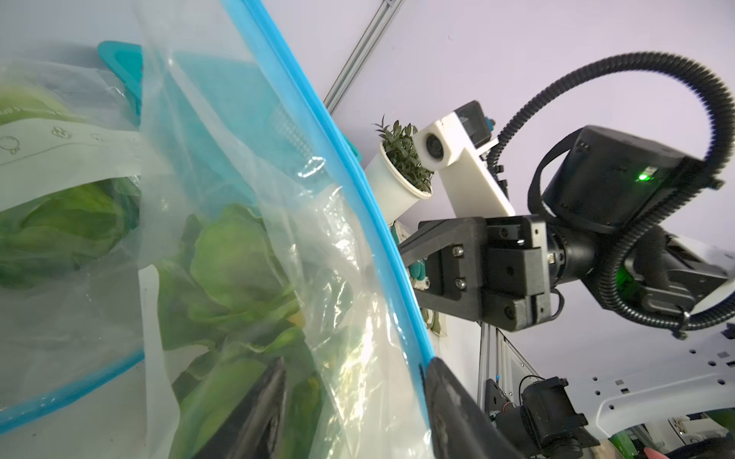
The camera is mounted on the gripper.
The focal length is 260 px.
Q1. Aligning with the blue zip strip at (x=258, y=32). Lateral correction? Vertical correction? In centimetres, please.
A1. 3.3 left / 10.3 up

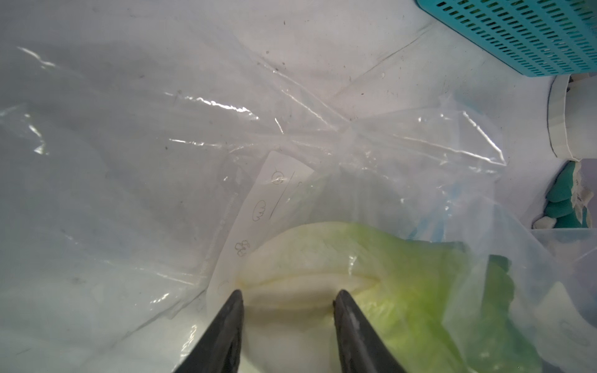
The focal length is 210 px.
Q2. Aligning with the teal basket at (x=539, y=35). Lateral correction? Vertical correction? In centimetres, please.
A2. 26.1 right / 12.0 up

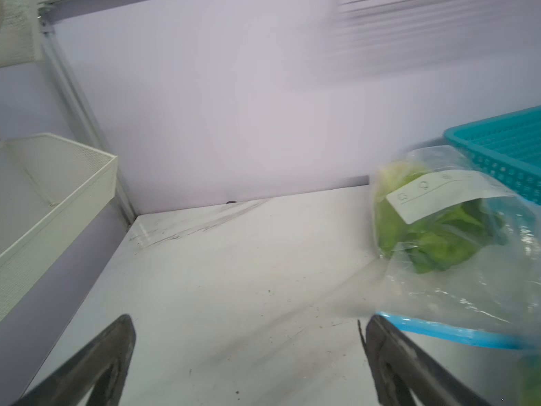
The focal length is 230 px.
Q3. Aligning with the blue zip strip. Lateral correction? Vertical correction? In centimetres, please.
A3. 19.0 right / 10.2 down

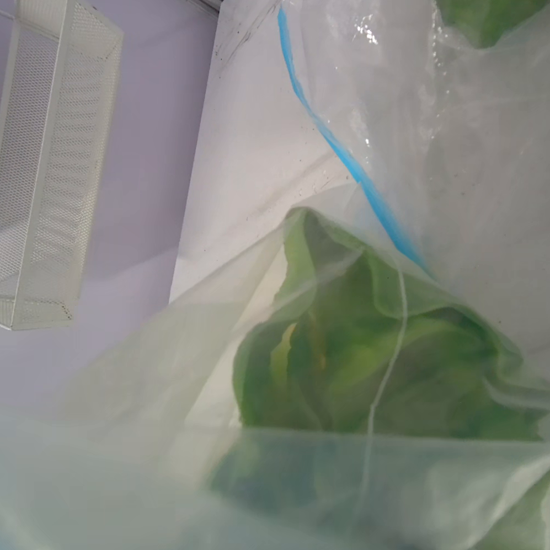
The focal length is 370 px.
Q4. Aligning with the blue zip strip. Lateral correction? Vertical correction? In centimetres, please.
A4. 4.8 right / 1.5 up

